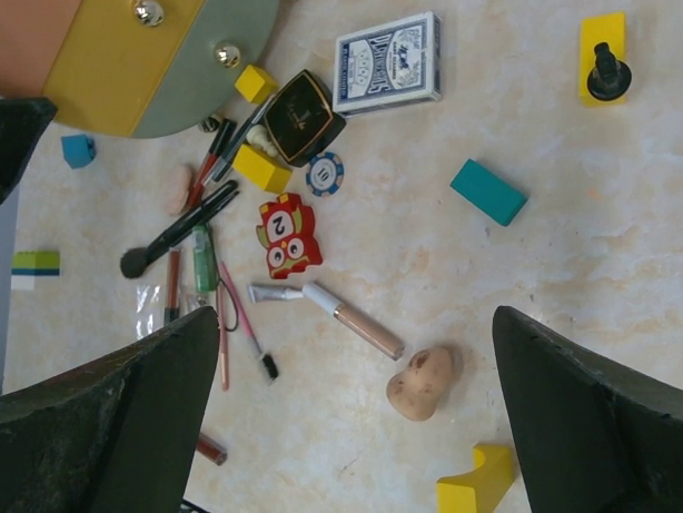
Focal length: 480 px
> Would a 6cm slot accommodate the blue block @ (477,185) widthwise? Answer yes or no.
Yes.
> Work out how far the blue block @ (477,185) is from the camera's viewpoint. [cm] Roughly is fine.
35cm.
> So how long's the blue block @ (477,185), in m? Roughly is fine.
0.05m.
